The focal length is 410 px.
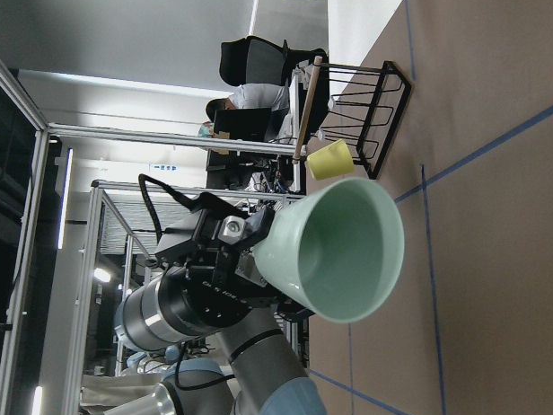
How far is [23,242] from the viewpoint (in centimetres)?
128.5

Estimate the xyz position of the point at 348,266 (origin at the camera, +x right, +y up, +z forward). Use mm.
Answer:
(51, -42, 293)

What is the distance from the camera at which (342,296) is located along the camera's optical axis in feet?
0.910

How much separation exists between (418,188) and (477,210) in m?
0.167

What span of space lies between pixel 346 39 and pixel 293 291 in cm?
143.0

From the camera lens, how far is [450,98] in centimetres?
66.0

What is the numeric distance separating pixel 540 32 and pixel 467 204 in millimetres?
237

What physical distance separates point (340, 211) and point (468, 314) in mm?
405

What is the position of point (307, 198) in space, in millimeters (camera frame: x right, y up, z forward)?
(19, 5, 260)

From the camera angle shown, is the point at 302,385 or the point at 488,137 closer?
the point at 302,385

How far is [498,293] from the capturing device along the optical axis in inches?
20.88

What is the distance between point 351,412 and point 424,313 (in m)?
0.445

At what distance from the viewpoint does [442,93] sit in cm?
68.1

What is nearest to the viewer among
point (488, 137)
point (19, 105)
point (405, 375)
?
point (488, 137)

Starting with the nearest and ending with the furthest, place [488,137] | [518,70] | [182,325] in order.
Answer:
[182,325] → [518,70] → [488,137]

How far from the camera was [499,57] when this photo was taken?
0.548 m

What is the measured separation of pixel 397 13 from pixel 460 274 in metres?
0.562

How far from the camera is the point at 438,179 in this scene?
682 millimetres

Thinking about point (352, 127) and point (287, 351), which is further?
point (352, 127)

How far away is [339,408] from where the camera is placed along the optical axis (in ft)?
3.599

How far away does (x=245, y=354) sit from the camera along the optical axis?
1.451ft

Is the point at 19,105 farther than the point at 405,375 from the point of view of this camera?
Yes

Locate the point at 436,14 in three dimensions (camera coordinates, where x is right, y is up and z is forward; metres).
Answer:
(0.275, 0.330, 0.708)
